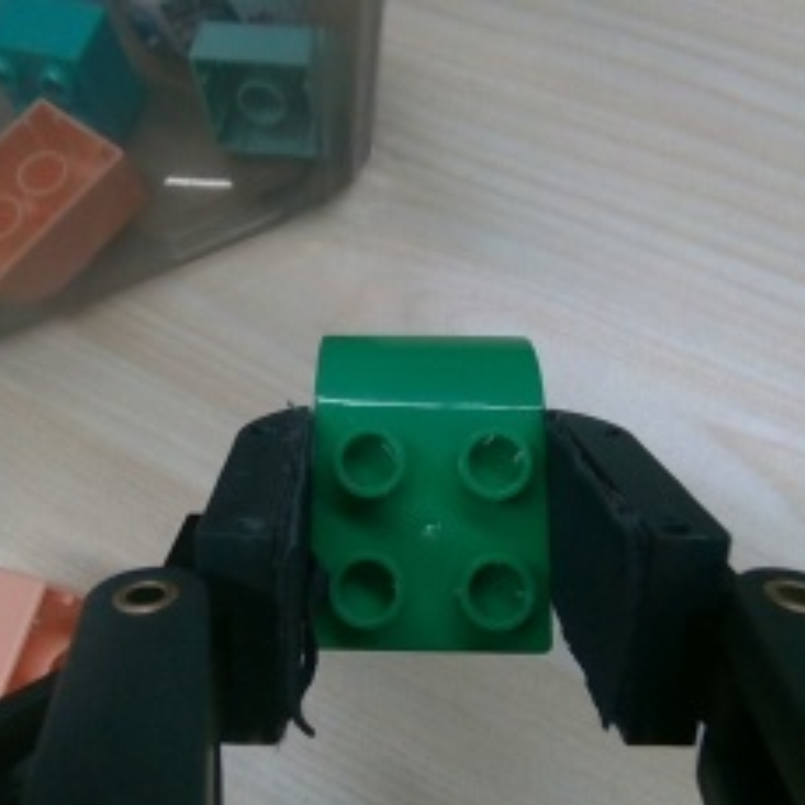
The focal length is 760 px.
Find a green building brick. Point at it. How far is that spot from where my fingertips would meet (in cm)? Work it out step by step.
Where the fingertips would meet: at (422, 464), depth ≈ 11.2 cm
Green building brick: at (428, 428), depth ≈ 10.2 cm
Forward = object depth - fingertip depth = 10.2 - 11.2 = -1.0 cm
Right of the fingertips ≈ 0.0 cm
Down from the fingertips ≈ -0.5 cm
Total distance = √(forward² + right² + down²) = √((-1.0)² + 0.0² + (-0.5)²) = 1.1 cm
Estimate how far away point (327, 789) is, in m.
0.16
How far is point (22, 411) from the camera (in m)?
0.20
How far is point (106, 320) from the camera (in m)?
0.21
